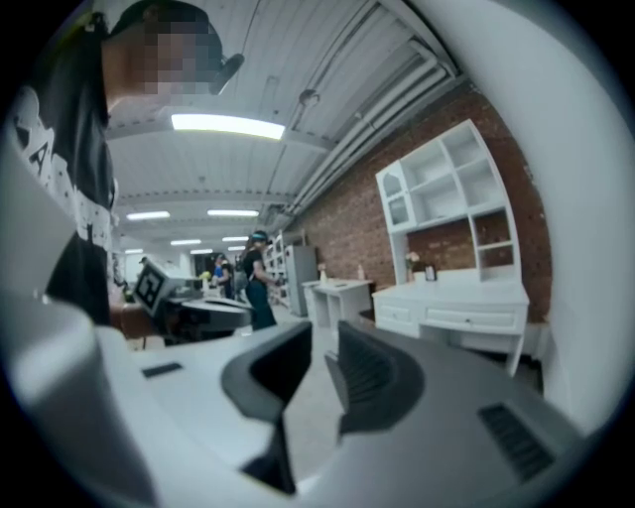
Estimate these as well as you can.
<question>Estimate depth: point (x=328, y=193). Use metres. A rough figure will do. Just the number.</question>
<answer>2.9</answer>
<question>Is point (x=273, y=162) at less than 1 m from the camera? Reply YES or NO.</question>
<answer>NO</answer>
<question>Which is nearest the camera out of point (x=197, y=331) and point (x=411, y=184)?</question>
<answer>point (x=197, y=331)</answer>
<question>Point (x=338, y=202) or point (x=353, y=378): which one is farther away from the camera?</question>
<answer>point (x=338, y=202)</answer>
